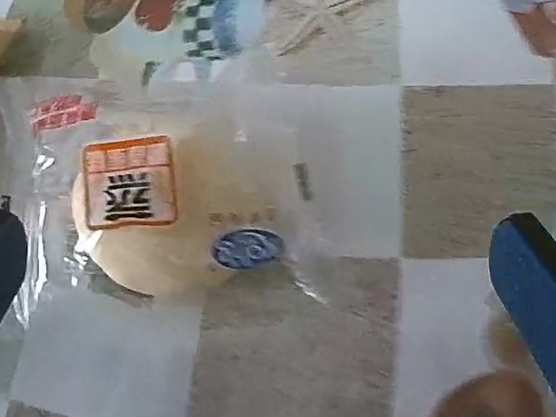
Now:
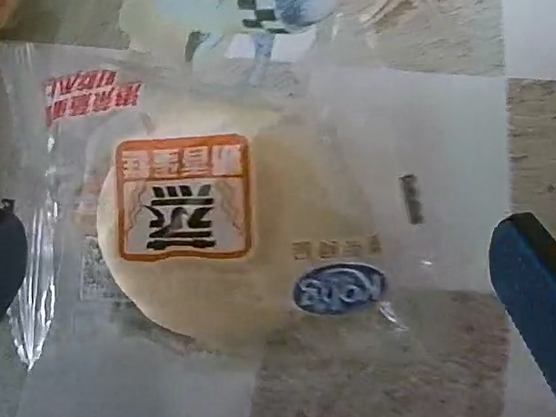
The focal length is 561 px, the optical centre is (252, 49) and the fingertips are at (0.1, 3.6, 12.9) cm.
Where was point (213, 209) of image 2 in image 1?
[150, 189]
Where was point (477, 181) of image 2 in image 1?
[373, 169]
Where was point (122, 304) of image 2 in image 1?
[95, 273]
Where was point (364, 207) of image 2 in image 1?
[266, 187]
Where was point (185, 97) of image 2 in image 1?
[140, 113]
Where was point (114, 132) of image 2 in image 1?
[82, 140]
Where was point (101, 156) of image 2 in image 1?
[73, 158]
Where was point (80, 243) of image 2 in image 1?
[62, 228]
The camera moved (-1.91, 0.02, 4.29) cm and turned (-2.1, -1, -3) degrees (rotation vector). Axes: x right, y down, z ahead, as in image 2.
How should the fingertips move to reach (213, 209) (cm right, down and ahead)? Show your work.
In image 1: (150, 189)
Lens distortion: small
Corrected for the turn = (150, 189) rotated by (2.1, 1, 3) degrees = (154, 162)
Disparity in x = 154 - 213 = -59 px
Pixels from centre = 154 - 252 = -98 px
Depth = (focal length * move right - pixels from centre * move ahead) / disparity = (561 * (-1.91) - (-98) * 4.29) / (-59) = (-1071.51 - (-420.42)) / (-59) = -651.09 / (-59) = 11.0 cm
Right of the camera = (x - centre x) * depth / focal length = (213 - 252) * 11.0 / 561 = -0.8 cm
Down from the camera = (y - centre y) * depth / focal length = (209 - 49) * 11.0 / 561 = 3.1 cm
From the fingertips = (right, down, depth) - fingertips = (-0.8, 3.1, 11.0) - (0.1, 3.6, 12.9) = (-0.9, -0.5, -1.9) cm
Between the fingers? yes
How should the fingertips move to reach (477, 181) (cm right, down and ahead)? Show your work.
In image 1: (373, 169)
Lens distortion: too large to triangulate
Depth ~ 14.0 cm
Right of the camera ~ 6.1 cm
Down from the camera ~ 3.5 cm
From the fingertips = (right, down, depth) - fingertips = (6.1, 3.5, 14.0) - (0.1, 3.6, 12.9) = (6.0, -0.1, 1.1) cm
Between the fingers? no
